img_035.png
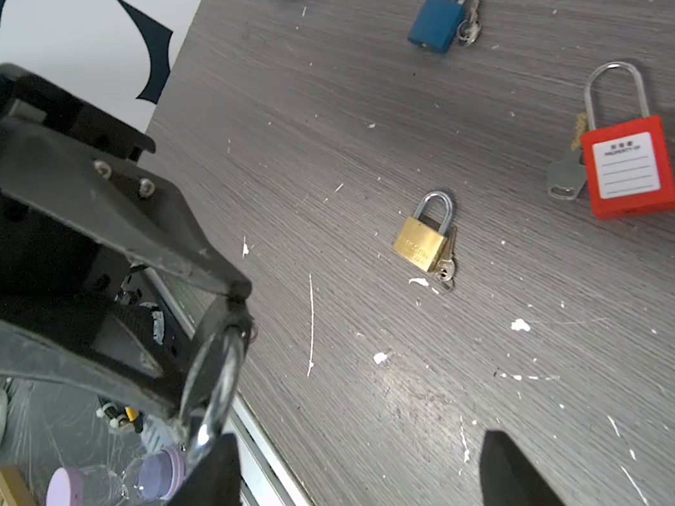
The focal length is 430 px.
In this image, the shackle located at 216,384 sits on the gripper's left.
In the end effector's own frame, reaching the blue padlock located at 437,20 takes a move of 0.061 metres to the right, 0.060 metres up and 0.300 metres forward.
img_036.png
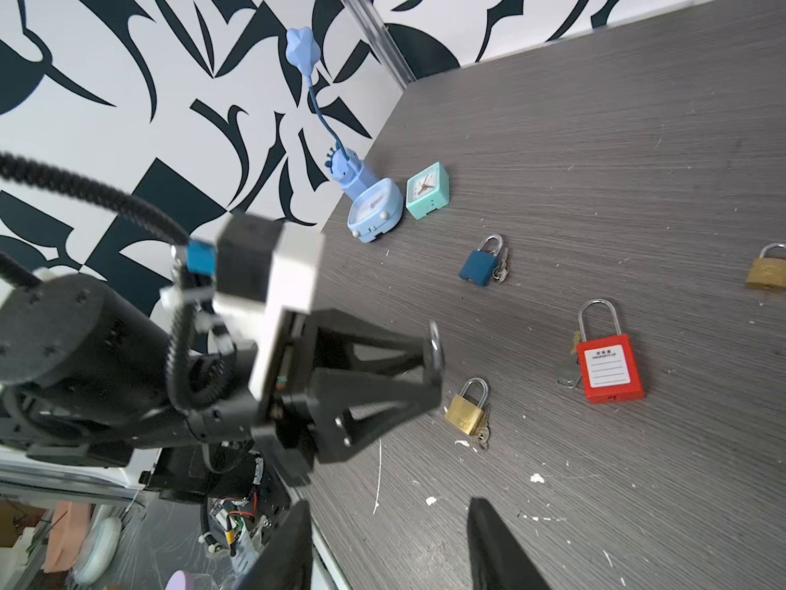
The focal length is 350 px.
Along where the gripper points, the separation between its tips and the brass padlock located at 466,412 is 0.208 metres.
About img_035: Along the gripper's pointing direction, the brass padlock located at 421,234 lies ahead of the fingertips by 0.205 metres.
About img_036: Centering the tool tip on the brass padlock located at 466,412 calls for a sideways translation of 0.077 metres to the right.
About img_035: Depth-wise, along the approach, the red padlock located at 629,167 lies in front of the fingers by 0.150 metres.
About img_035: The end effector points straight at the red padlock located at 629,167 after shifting 0.143 metres to the right and 0.003 metres up.
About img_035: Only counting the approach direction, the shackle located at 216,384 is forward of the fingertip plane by 0.025 metres.
